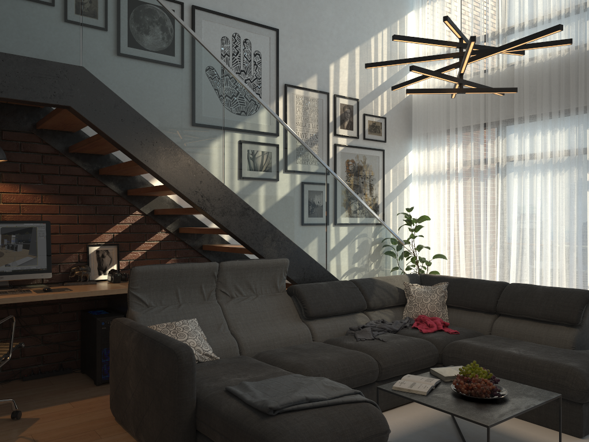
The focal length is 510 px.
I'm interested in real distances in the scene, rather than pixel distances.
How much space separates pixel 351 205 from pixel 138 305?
2.21 metres

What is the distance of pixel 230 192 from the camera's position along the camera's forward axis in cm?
393

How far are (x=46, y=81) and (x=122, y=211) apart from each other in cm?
168

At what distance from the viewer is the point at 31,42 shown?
10.3 feet

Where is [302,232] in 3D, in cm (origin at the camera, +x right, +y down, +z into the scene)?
(7, 10, 442)

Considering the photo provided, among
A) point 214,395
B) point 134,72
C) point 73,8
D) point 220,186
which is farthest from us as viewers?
point 220,186

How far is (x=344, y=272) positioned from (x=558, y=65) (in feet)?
10.7

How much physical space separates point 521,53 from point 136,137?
2.48m

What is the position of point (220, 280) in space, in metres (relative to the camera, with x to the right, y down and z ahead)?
(-0.55, 0.44, 3.75)

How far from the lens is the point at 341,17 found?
247 inches

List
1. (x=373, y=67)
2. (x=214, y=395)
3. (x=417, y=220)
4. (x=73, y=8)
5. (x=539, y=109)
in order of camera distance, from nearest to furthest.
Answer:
(x=214, y=395)
(x=373, y=67)
(x=73, y=8)
(x=539, y=109)
(x=417, y=220)

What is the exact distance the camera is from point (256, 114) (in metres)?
4.13

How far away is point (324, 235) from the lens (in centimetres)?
457

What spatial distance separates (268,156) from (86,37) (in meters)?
1.58

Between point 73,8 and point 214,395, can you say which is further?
point 73,8

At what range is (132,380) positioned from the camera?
2949mm

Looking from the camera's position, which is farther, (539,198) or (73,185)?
(539,198)

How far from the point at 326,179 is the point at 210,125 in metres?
1.22

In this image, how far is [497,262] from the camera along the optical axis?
5924mm

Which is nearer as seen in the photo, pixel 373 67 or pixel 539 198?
pixel 373 67

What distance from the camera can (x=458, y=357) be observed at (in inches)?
142

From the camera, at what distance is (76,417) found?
3327mm

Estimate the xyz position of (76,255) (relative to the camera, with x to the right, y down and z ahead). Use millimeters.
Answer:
(-1879, 295, 4391)
